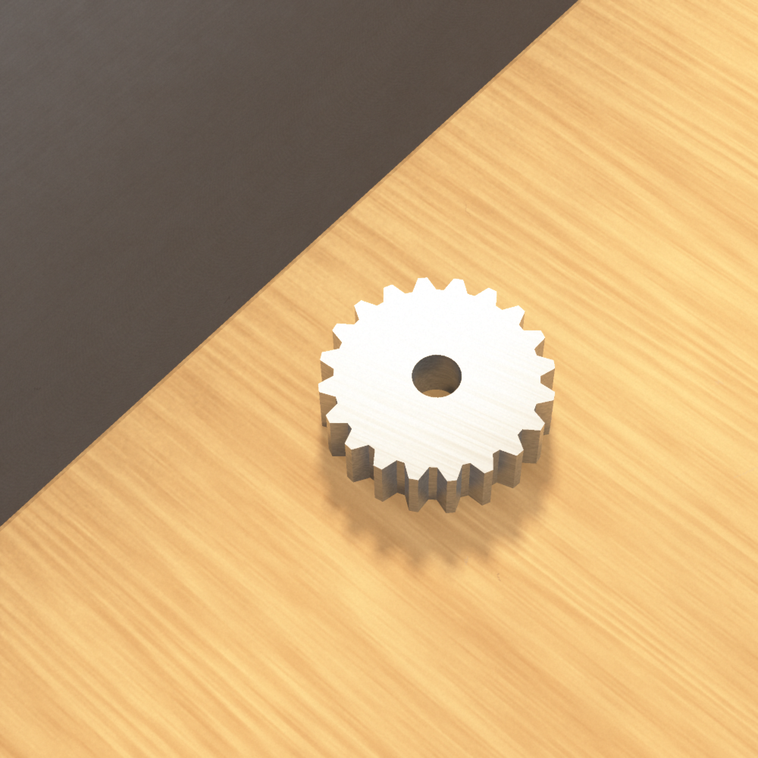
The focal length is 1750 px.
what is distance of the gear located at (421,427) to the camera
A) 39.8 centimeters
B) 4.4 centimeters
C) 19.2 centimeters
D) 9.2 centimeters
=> A) 39.8 centimeters
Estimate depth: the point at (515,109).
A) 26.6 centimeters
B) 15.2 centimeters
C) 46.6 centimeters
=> C) 46.6 centimeters
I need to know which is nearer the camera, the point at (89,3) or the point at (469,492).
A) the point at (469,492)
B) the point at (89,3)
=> A) the point at (469,492)
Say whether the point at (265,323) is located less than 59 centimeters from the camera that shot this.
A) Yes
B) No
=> A) Yes
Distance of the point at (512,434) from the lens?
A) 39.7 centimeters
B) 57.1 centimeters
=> A) 39.7 centimeters
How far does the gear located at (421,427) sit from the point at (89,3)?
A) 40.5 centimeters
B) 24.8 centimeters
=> B) 24.8 centimeters
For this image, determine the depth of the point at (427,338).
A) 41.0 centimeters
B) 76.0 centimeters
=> A) 41.0 centimeters
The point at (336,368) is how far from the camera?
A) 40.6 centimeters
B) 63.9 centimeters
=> A) 40.6 centimeters
